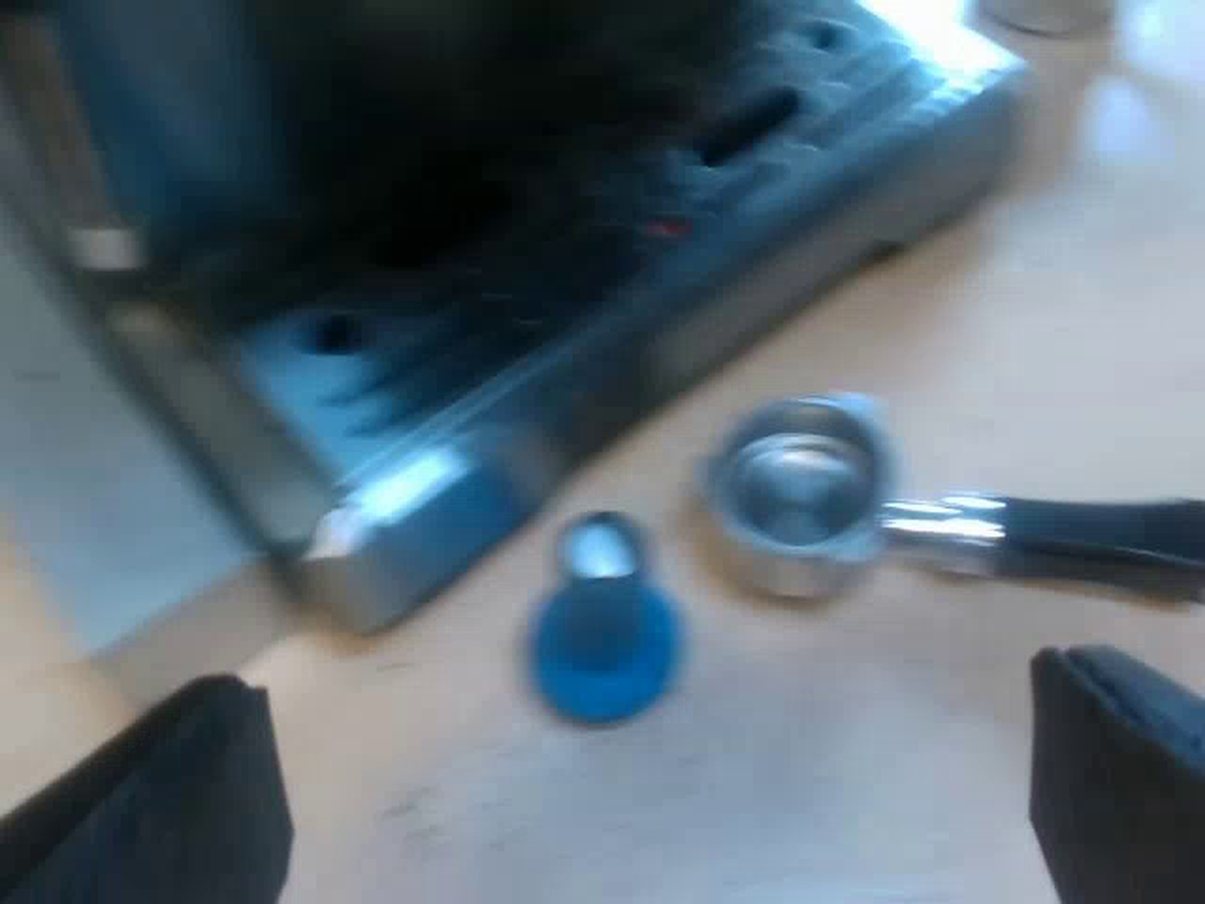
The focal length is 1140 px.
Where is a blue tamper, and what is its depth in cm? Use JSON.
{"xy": [603, 626], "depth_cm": 31.5}
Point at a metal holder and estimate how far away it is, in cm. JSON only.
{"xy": [806, 494], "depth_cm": 38.1}
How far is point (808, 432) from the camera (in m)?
0.383
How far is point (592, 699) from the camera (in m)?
0.338
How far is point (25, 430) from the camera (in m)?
0.354
